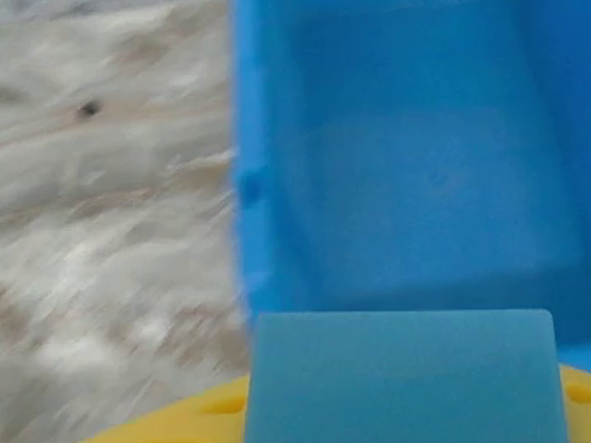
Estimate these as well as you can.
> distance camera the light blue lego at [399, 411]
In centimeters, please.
6.4 cm
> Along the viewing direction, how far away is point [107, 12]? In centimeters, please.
40.5 cm
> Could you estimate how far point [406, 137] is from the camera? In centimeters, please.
33.2 cm
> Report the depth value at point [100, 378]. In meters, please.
0.313 m
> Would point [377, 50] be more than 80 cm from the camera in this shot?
no
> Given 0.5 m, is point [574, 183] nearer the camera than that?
yes
